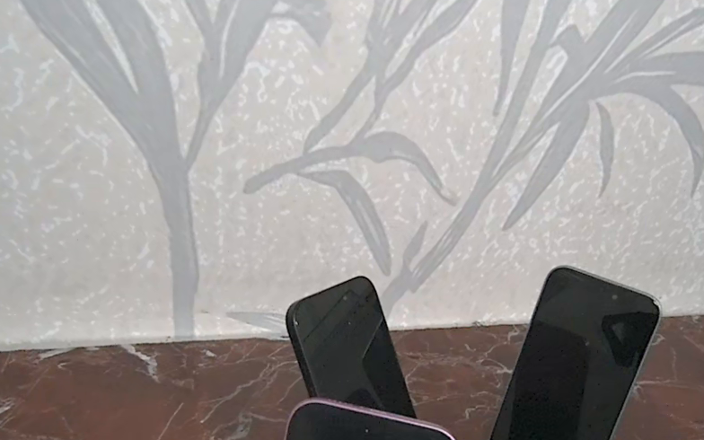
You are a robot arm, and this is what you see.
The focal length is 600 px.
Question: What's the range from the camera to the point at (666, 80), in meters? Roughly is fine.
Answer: Approx. 0.66 m.

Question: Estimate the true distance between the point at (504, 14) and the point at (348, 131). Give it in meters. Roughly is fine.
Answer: Approx. 0.17 m.

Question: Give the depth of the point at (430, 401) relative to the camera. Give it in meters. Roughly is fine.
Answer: Approx. 0.51 m.

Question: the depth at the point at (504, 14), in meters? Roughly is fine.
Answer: Approx. 0.58 m.

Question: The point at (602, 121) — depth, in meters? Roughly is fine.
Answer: Approx. 0.65 m.

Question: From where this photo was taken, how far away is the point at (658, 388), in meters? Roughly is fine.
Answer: Approx. 0.57 m.

